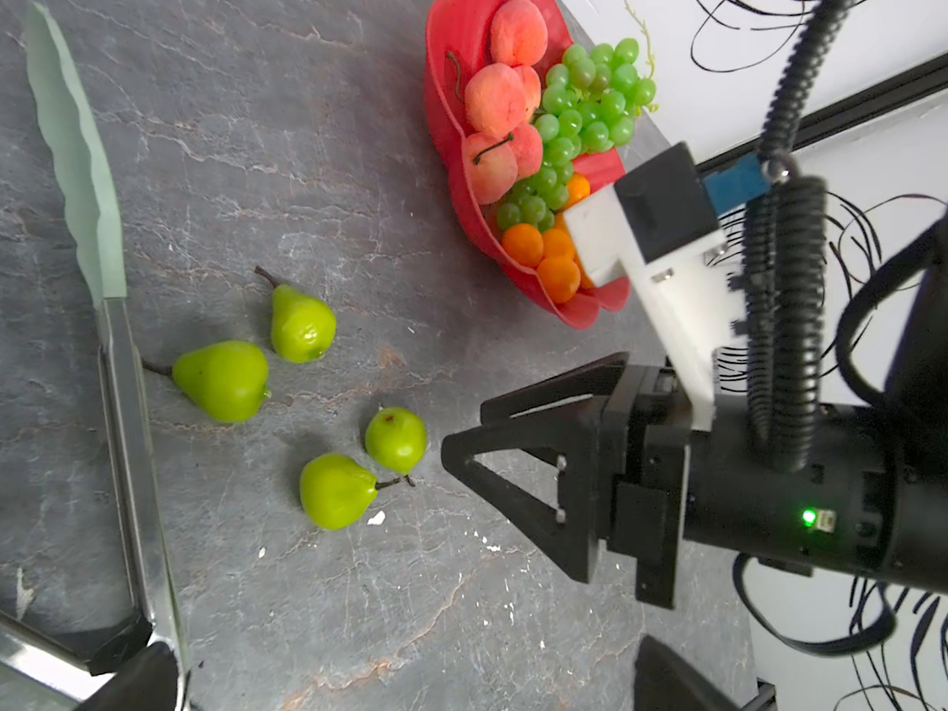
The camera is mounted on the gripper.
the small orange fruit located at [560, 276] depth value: 345 mm.
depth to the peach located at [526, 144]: 347 mm.
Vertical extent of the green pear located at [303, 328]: 26 mm.
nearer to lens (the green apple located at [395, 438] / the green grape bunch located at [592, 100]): The green apple.
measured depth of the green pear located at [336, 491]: 209 mm.
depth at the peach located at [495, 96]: 317 mm.
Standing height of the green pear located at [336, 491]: 34 mm.
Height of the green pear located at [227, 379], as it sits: 29 mm.
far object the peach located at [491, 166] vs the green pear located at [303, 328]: The peach.
